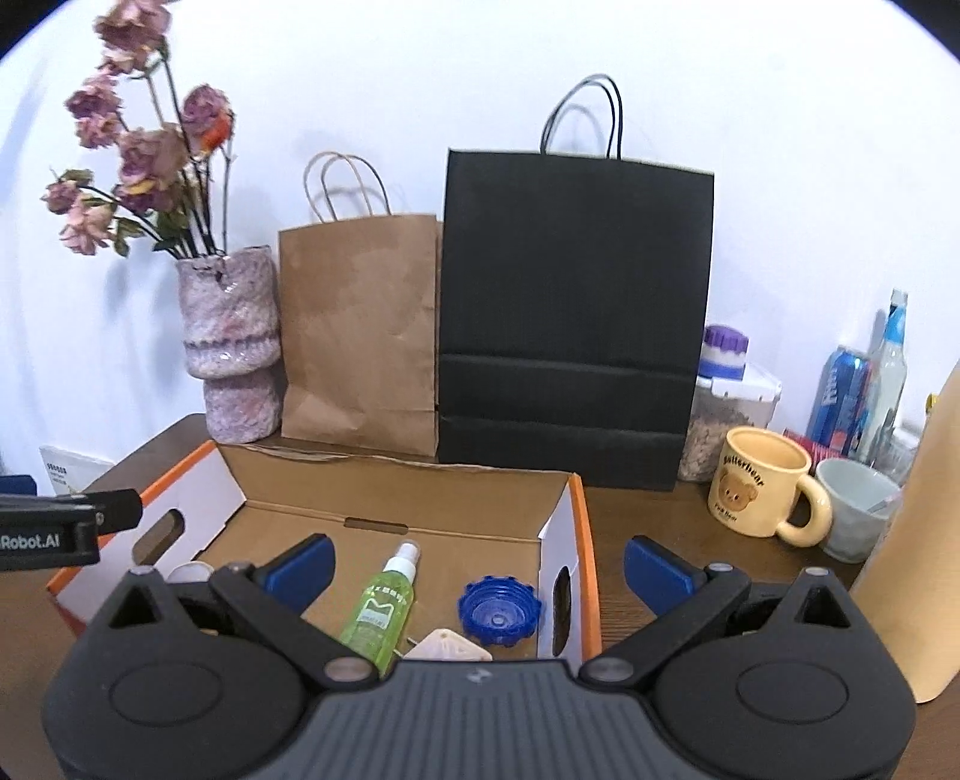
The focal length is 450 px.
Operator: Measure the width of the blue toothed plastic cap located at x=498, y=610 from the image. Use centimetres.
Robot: 5.3 cm
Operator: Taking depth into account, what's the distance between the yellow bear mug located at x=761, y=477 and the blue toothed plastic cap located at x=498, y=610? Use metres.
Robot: 0.262 m
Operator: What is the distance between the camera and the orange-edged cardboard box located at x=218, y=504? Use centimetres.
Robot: 34.9 cm
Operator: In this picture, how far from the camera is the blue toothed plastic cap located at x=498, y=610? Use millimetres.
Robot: 268 mm
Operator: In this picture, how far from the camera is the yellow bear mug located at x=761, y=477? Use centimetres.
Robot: 34.2 cm
